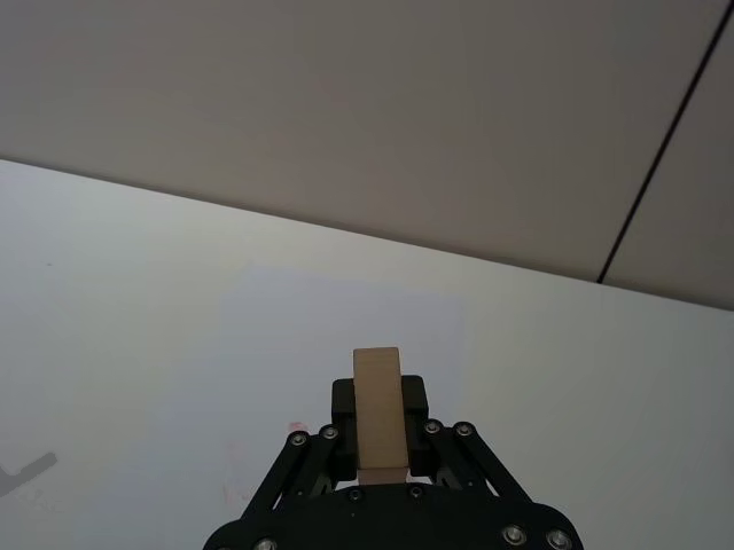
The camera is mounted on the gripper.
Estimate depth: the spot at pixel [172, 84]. 16.2 in
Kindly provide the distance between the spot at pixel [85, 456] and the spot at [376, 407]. 9.7 in
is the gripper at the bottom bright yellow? no, the gripper is black.
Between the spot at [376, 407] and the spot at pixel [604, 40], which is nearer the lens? the spot at [376, 407]
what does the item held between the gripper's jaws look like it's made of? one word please wood
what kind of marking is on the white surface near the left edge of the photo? there's a grey, angled mark that looks a bit like a tick.
